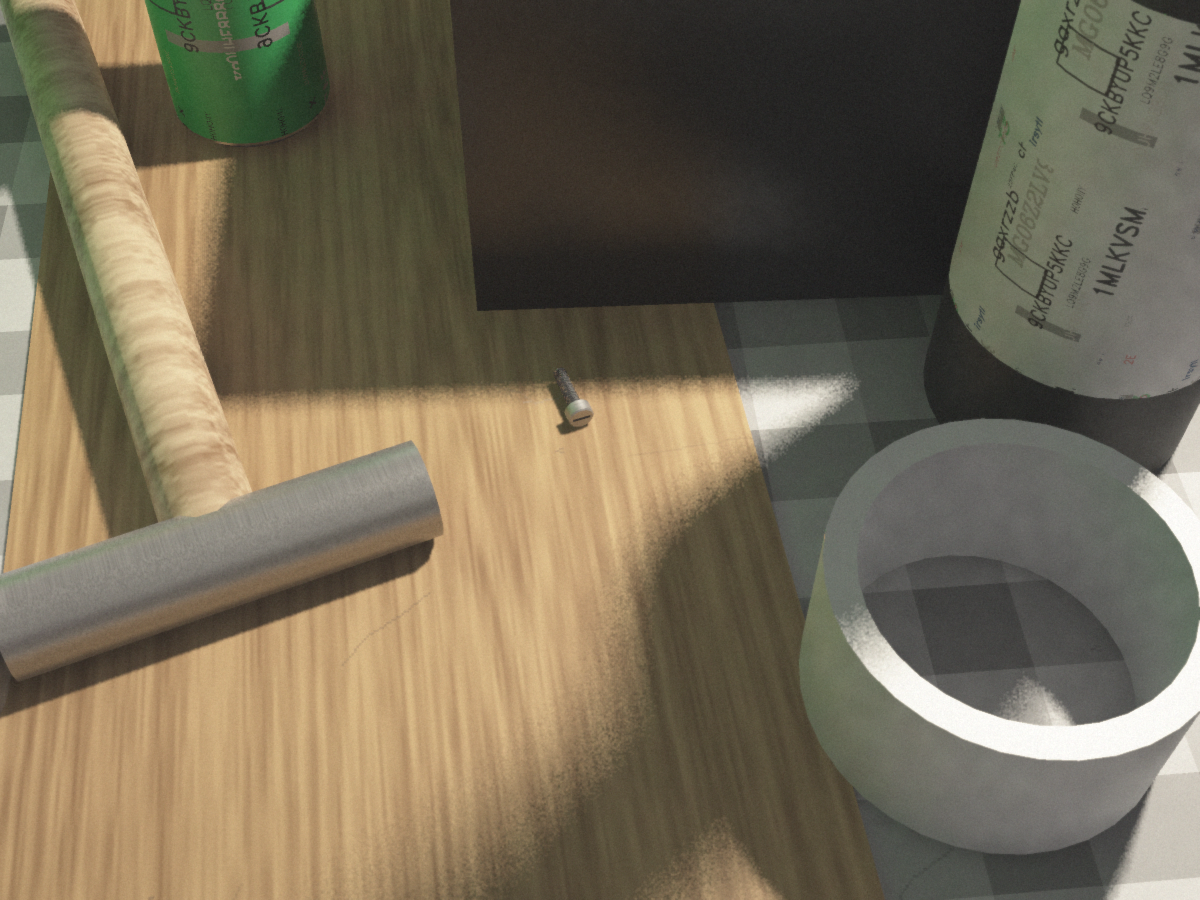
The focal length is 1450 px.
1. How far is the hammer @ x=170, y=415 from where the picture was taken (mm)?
I'd estimate 383 mm.
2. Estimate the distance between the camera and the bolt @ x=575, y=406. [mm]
It's 409 mm away.
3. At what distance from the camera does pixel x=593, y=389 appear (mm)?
That's 423 mm.
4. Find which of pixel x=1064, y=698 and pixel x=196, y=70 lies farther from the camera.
Pixel x=196, y=70, by depth.
